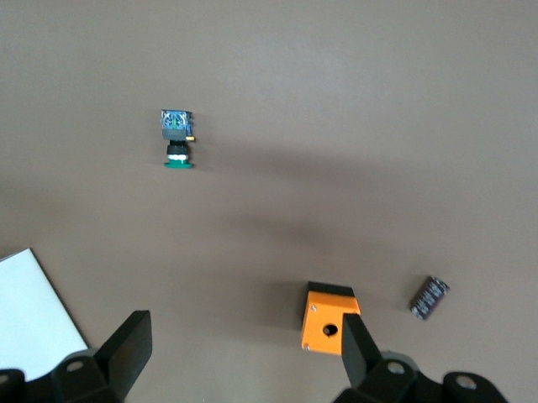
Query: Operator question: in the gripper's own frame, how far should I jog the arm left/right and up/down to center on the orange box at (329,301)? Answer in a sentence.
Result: In the gripper's frame, pointing the fingers straight at the orange box at (329,301) calls for a shift of 9.7cm to the right and 11.6cm down.
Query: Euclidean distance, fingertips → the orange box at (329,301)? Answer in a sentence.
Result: The distance from the fingertips to the orange box at (329,301) is 32.5cm.
